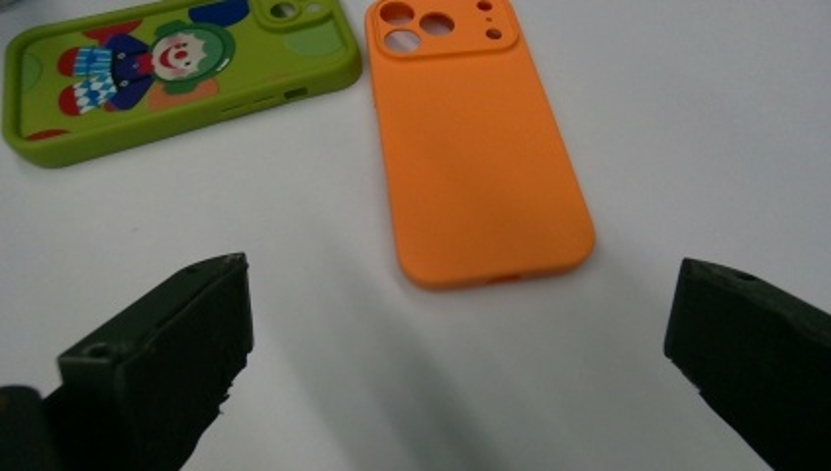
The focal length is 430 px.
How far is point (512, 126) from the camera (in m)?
0.179
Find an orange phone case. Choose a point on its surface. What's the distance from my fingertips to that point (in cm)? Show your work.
Where the fingertips would meet: at (449, 260), depth: about 11.2 cm
Orange phone case: at (475, 148), depth: about 17.5 cm
Forward = object depth - fingertip depth = 17.5 - 11.2 = 6.3 cm
Right of the fingertips: about 1.6 cm
Down from the fingertips: about -4.2 cm
Distance = sqrt(forward^2 + right^2 + down^2) = sqrt(6.3^2 + 1.6^2 + (-4.2)^2) = 7.7 cm
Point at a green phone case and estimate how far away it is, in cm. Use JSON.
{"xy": [167, 67], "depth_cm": 19.1}
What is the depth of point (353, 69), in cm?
19.6
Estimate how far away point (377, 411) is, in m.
0.142
